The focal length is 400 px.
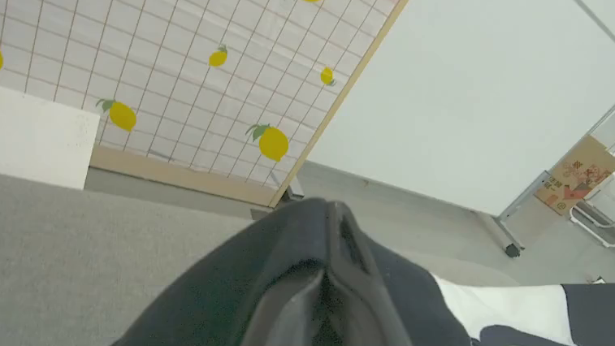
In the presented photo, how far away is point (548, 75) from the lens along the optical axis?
4.265 feet

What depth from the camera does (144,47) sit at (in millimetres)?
770

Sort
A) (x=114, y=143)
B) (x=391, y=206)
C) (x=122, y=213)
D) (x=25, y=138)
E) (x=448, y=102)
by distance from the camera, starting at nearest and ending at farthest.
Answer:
1. (x=122, y=213)
2. (x=25, y=138)
3. (x=114, y=143)
4. (x=448, y=102)
5. (x=391, y=206)

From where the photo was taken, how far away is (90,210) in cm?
37.5

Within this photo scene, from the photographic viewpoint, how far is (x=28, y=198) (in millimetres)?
353

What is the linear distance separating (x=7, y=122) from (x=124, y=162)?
0.256m

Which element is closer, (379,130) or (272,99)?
(272,99)

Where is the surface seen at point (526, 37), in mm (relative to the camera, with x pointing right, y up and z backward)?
(647, 400, -1182)

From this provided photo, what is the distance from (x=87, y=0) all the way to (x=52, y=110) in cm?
22.5

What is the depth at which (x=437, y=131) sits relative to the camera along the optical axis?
1341 millimetres

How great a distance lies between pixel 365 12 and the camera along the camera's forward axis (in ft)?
2.753

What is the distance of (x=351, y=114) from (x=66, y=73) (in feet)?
2.418

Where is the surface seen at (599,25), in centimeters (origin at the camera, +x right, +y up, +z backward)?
(90.2, 45.6, -122.0)

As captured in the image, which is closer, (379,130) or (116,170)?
(116,170)

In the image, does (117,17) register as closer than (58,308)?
No

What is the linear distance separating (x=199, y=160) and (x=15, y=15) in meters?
0.445

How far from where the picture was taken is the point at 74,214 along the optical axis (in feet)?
1.191

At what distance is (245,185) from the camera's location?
105.9 cm

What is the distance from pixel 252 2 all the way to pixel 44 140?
0.455 meters

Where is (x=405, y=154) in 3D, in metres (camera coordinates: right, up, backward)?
(0.336, 0.063, -1.377)

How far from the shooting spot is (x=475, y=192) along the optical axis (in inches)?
63.80

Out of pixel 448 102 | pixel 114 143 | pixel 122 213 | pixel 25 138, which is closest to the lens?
pixel 122 213

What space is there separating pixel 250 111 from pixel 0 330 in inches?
27.89
